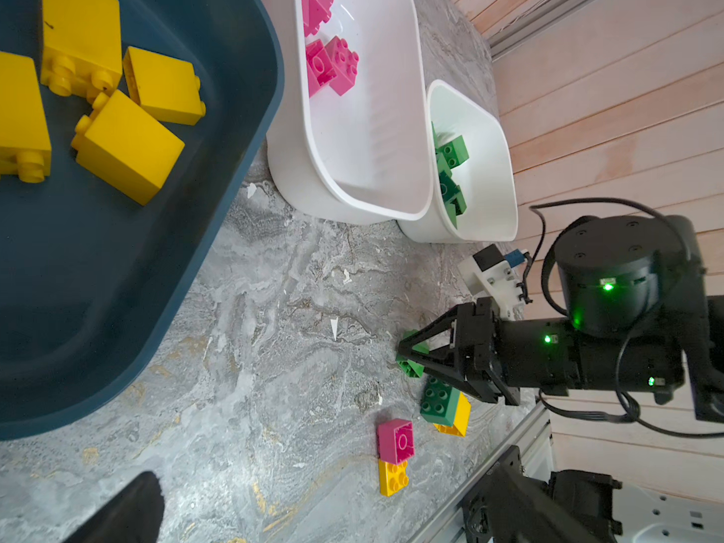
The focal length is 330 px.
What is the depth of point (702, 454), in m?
0.57
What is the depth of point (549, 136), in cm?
68.8
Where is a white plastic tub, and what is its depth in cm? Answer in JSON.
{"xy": [351, 161], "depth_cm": 34.3}
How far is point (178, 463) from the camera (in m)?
0.21
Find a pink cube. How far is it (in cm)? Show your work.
Location: (394, 432)
Opposite edges: (393, 420), (397, 464)
Span in the image = √((397 - 393)² + (464 - 420)²) = 44 px
Physical span ≈ 4.1 cm
Distance = focal length · physical span / span in the image = 330 · 4.1 / 44 = 30.7 cm
